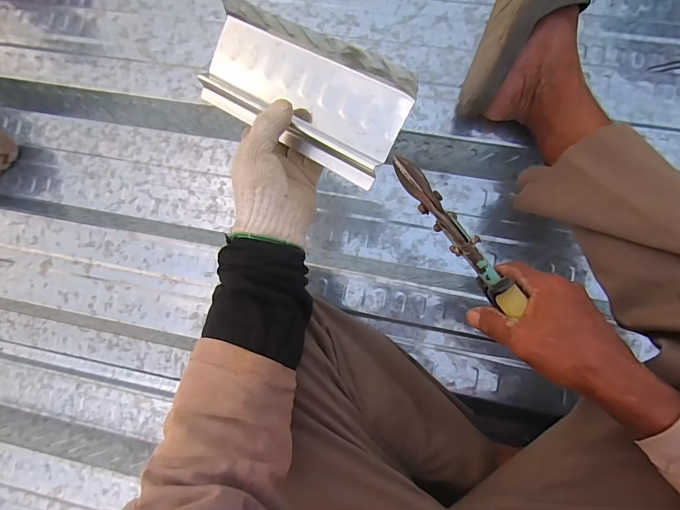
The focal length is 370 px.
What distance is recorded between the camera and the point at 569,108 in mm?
421

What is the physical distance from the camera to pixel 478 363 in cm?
46.4

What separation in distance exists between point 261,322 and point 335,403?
13.1cm

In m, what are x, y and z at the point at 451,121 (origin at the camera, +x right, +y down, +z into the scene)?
(0.148, -0.176, 0.503)

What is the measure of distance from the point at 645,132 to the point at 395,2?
1.268 feet

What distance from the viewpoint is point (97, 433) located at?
1.779 feet

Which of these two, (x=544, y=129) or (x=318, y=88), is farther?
(x=544, y=129)

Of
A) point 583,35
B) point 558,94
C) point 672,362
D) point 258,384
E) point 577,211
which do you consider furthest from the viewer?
point 583,35

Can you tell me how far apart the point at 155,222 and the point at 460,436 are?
1.710ft

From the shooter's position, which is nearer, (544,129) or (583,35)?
(544,129)

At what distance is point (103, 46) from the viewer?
556mm

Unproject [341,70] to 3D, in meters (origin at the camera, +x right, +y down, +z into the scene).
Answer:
(0.001, -0.173, 0.360)

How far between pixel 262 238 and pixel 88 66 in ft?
1.483

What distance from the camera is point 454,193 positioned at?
54.1 centimetres

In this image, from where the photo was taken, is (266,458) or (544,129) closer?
(266,458)

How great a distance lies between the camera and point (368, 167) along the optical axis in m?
0.349

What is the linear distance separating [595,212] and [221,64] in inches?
16.50

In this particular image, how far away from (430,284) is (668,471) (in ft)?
0.914

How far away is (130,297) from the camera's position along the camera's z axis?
1.701ft

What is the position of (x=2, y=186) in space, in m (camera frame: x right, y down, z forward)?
(-0.550, -0.110, 0.611)

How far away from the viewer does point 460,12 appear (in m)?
0.567

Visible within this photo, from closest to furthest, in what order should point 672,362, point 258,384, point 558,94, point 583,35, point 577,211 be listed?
point 258,384, point 672,362, point 577,211, point 558,94, point 583,35

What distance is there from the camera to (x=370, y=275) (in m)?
0.492
